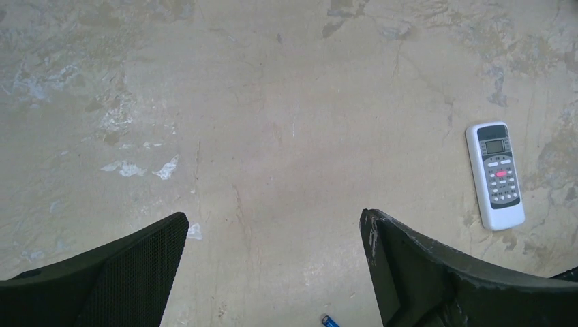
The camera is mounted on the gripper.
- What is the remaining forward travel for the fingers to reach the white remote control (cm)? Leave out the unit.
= 14
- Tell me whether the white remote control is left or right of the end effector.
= right
